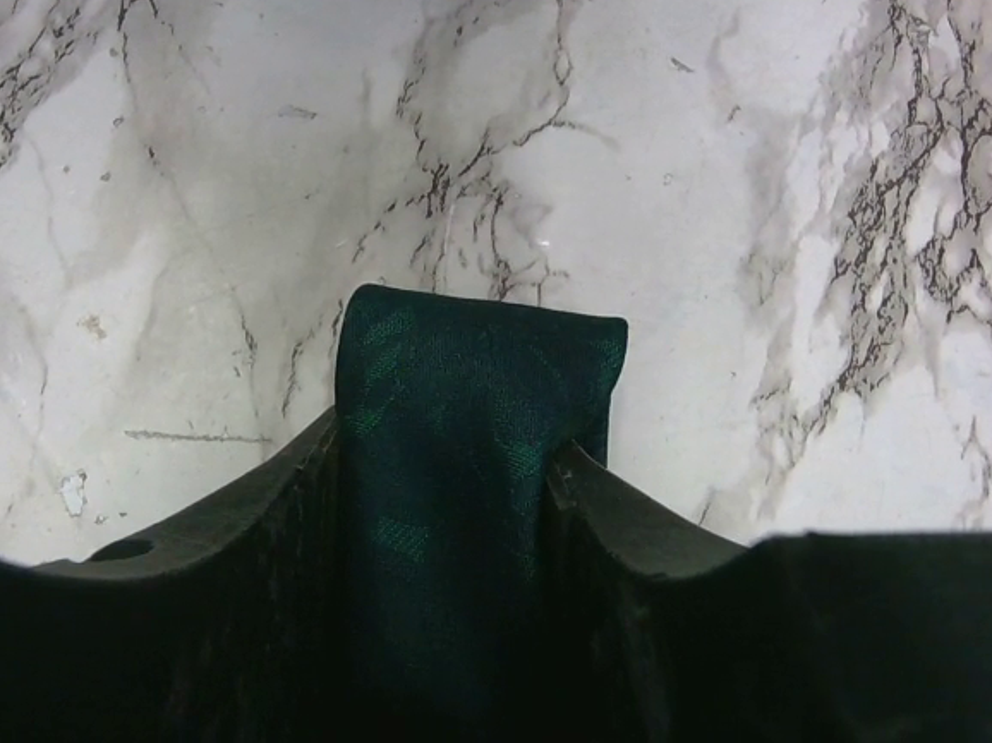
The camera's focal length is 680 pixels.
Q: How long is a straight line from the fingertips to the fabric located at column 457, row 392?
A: The fabric located at column 457, row 392 is located 23mm from the end effector's fingertips.
